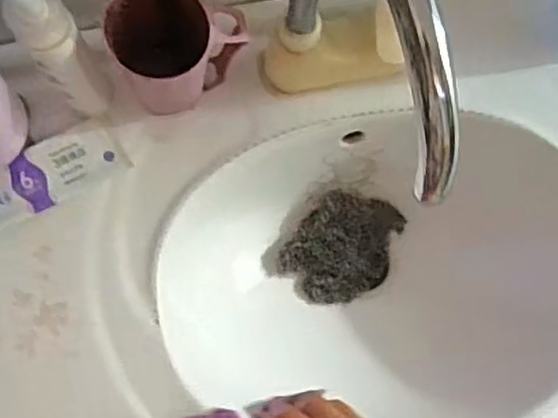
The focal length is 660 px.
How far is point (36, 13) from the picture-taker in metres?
0.472

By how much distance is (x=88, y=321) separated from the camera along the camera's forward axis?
56.7 cm

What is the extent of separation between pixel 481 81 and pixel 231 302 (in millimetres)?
364

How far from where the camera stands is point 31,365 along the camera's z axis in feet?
1.841

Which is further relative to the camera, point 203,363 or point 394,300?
point 394,300

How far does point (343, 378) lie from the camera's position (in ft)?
2.150

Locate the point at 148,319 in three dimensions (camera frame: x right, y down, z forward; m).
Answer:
(-0.111, 0.096, 0.568)

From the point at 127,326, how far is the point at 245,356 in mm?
122

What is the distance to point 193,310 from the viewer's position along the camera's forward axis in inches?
23.72

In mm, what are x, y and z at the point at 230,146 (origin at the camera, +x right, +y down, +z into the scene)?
(-42, -54, 612)

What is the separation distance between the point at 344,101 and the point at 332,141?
51mm

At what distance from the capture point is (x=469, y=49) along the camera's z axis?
0.736 m

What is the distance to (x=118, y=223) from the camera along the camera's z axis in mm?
587

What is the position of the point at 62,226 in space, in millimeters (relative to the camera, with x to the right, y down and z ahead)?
(-183, 17, 579)

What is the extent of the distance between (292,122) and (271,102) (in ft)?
0.088

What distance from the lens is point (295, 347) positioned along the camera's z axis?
2.194ft

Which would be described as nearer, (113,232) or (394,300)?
(113,232)

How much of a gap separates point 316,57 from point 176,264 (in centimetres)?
21.9

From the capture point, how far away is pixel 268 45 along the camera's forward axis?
2.004 feet

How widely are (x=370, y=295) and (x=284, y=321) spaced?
0.104 metres

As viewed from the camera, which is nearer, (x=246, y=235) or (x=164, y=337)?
(x=164, y=337)
